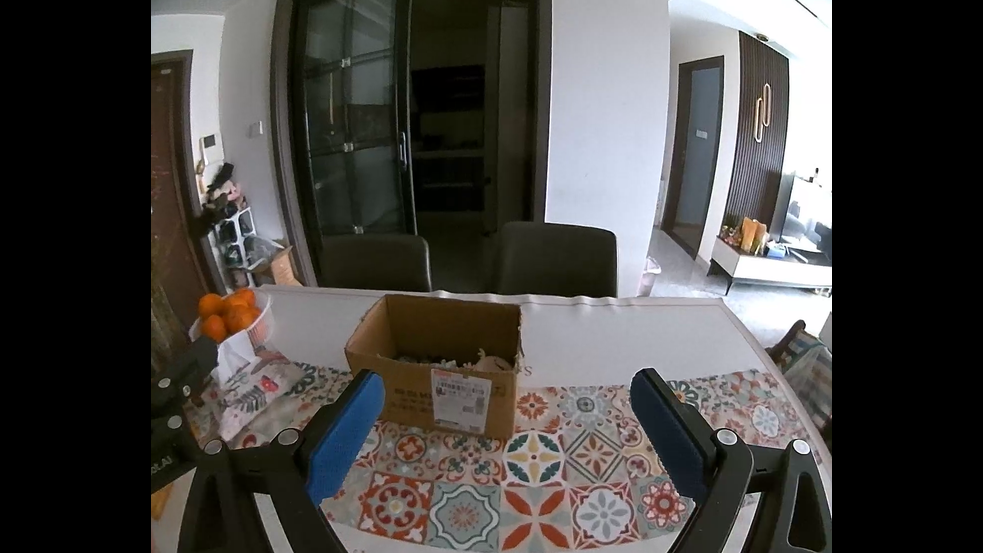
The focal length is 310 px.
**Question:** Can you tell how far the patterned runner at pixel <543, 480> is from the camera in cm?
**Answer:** around 35.2 cm

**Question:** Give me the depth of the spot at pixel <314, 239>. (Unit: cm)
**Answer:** around 177.2 cm

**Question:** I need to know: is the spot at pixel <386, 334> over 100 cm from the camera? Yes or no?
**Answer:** no

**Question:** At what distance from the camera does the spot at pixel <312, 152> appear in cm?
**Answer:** around 150.7 cm

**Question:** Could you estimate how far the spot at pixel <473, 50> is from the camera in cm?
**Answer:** around 255.9 cm

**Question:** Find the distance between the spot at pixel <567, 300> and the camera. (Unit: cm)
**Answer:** around 74.3 cm

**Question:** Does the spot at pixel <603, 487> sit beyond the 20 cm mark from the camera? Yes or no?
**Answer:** yes

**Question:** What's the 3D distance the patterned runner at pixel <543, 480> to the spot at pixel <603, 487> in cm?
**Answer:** around 8.6 cm

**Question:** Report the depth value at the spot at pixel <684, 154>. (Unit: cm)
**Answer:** around 296.8 cm

